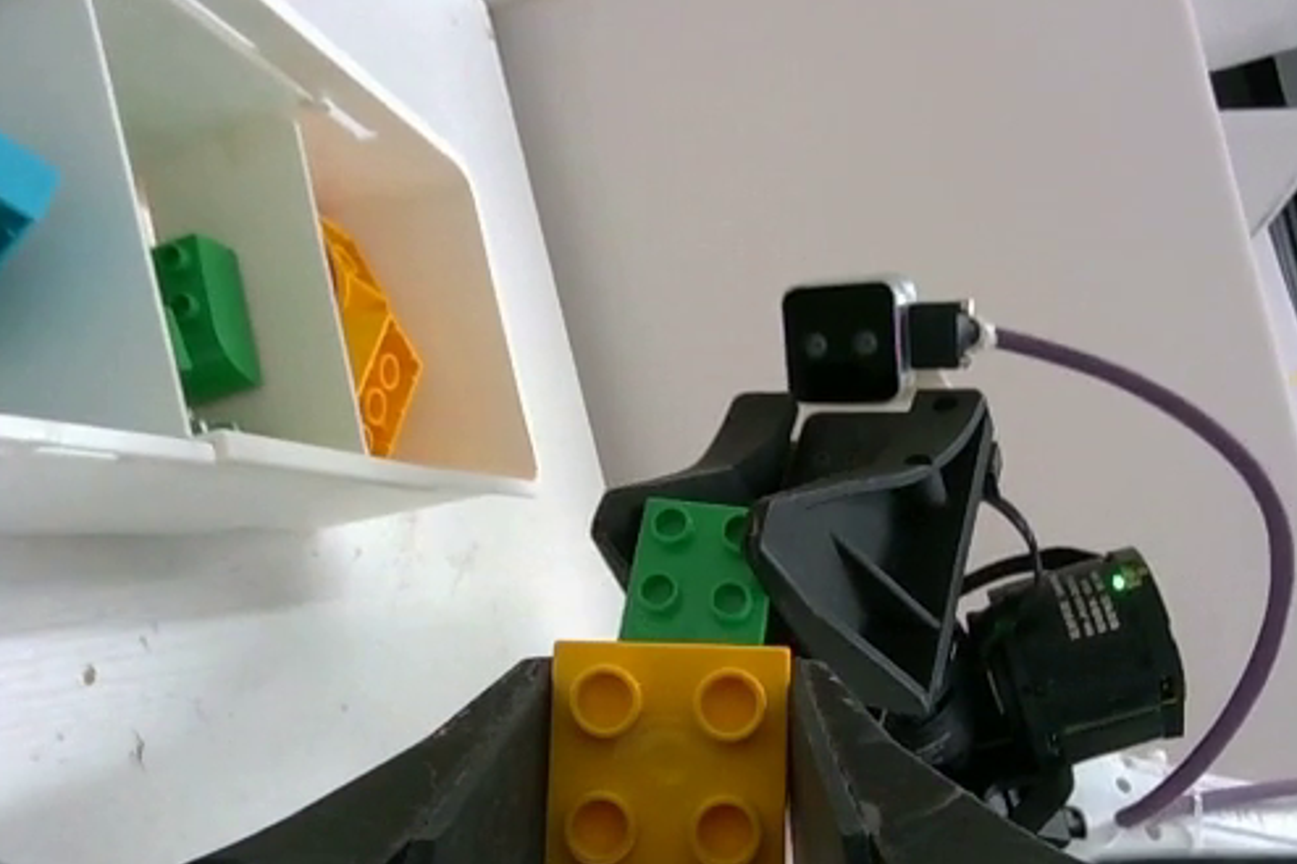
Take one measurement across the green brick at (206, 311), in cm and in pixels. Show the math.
Physical size ~ 5.0 cm
Endpoints: (189, 235), (226, 394)
Size in pixels = sqrt((226 - 189)**2 + (394 - 235)**2) = 163 px
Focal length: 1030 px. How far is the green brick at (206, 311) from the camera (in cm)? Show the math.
Depth = focal length * physical size / size in pixels = 1030 * 5.0 / 163 = 31.6 cm
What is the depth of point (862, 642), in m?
0.250
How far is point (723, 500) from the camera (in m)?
0.282
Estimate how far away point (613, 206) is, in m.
0.878
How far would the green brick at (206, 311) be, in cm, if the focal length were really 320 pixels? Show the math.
Depth = focal length * physical size / size in pixels = 320 * 5.0 / 163 = 9.8 cm
